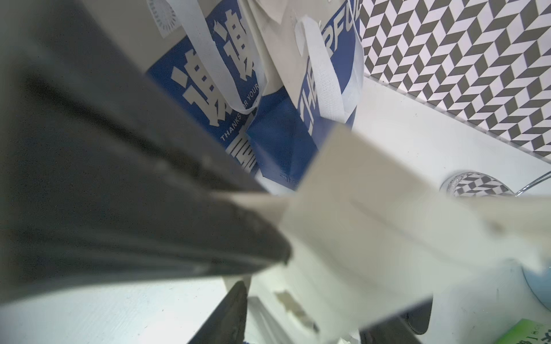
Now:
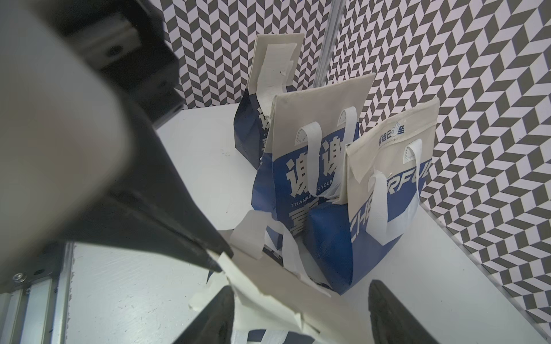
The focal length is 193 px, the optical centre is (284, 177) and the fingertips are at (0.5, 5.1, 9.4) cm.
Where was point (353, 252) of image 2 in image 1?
[317, 146]
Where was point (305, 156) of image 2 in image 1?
[196, 57]
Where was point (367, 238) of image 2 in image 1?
[325, 124]
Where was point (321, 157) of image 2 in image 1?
[223, 51]
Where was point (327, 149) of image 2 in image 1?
[225, 36]
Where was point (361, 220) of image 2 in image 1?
[310, 102]
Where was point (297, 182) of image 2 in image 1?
[208, 102]
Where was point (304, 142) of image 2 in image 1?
[177, 28]
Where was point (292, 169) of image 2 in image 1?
[188, 85]
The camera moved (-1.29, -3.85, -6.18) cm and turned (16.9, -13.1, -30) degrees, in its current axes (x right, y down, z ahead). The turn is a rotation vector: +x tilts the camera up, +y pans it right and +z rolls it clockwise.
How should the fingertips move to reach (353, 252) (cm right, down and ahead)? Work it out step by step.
Same point in image 1: (317, 146)
Lens distortion: small, but non-square pixels can throw off triangulation
Estimated depth ≈ 26.2 cm
Right of the camera ≈ 9.2 cm
Down from the camera ≈ 9.5 cm
Offset = (right, down, depth) - fingertips = (9.2, 9.5, 26.2) - (0.5, 5.1, 9.4) = (8.7, 4.4, 16.8) cm
Between the fingers? no
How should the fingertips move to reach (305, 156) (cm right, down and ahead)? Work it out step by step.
Same point in image 1: (196, 57)
Lens distortion: small
With the camera's turn undone = (196, 57) rotated by (-16.9, 13.1, 30) degrees = (297, 115)
Shift in y = 115 - 156 = -41 px
Pixels from centre = 115 - 177 = -62 px
Depth = (focal length · move down - pixels from centre · move ahead) / shift = (193 · (-3.85) - (-62) · (-6.18)) / (-41) = (-743.05 - 383.16) / (-41) = -1126.21 / (-41) = 27.5 cm
Right of the camera ≈ 2.9 cm
Down from the camera ≈ -2.7 cm
Offset = (right, down, depth) - fingertips = (2.9, -2.7, 27.5) - (0.5, 5.1, 9.4) = (2.4, -7.8, 18.1) cm
Between the fingers? no
